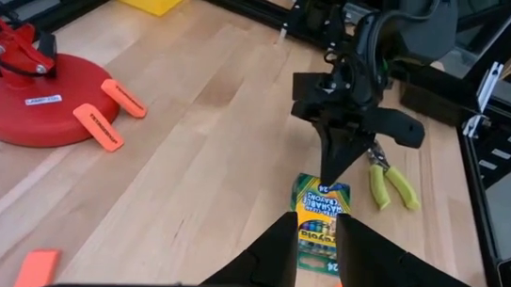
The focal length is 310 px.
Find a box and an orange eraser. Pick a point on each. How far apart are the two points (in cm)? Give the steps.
Box: pixel (318, 200), depth ≈ 37.7 cm
Orange eraser: pixel (87, 113), depth ≈ 34.5 cm
Gap in the image plane ≈ 28.7 cm
Depth gap = 37.7 − 34.5 = 3.2 cm
Total distance = √(gap in the image plane² + depth gap²) = √(28.7² + 3.2²) = 28.9 cm
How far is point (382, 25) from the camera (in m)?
0.301
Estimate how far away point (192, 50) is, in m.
0.533
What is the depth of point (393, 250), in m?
0.076
